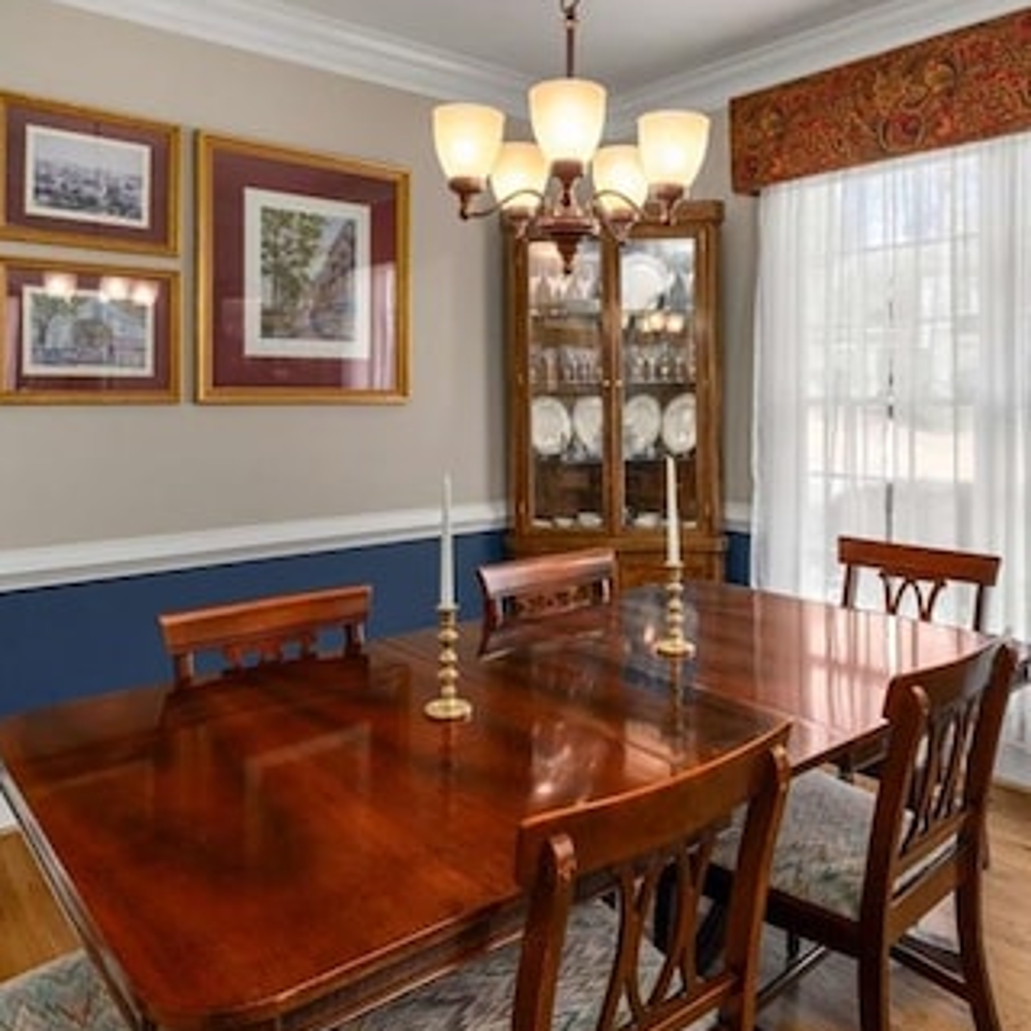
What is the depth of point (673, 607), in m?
2.043
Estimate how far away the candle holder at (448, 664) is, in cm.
166.0
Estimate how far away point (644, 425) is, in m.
3.859
